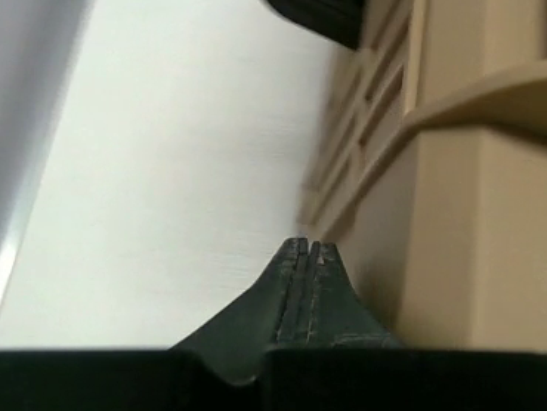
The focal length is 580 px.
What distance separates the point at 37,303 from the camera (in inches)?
20.16

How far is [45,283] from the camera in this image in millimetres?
518

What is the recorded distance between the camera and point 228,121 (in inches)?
22.27

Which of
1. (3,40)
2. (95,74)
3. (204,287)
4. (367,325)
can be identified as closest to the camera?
(367,325)

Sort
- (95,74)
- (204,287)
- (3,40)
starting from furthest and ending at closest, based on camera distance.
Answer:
(95,74) → (3,40) → (204,287)

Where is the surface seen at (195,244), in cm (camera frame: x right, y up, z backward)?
(-6.7, -3.4, -52.4)

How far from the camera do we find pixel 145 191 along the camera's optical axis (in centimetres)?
54.4

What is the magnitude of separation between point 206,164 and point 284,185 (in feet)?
0.25

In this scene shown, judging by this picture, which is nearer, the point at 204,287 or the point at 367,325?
the point at 367,325

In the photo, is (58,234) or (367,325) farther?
(58,234)

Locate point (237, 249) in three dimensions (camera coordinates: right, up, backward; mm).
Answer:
(-31, -38, -520)

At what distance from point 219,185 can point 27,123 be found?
0.20 m

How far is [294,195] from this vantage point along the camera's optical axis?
535mm

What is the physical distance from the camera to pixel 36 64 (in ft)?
1.95

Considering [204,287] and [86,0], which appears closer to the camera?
[204,287]

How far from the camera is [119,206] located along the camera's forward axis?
0.54 m

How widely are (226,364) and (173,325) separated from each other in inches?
17.31

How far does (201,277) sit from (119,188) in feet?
0.38

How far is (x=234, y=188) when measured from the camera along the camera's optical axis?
0.54 m

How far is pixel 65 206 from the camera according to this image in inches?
21.38

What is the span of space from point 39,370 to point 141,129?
1.804ft

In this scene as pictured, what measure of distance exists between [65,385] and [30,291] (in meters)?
0.52

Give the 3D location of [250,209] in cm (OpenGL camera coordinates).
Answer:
(-2.0, -0.3, -53.3)
